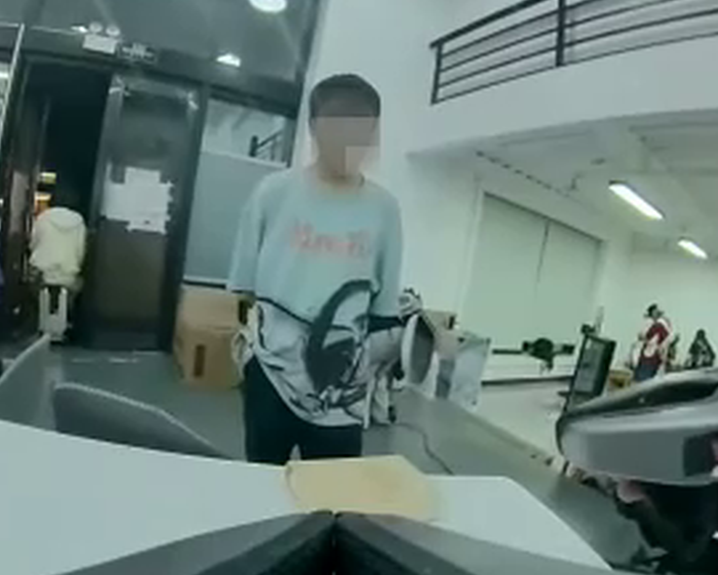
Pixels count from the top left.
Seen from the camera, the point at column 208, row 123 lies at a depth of 3.4 meters.
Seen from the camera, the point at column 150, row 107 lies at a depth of 3.2 meters.
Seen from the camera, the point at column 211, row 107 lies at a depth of 3.4 meters.
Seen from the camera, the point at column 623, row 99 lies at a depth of 2.3 meters.
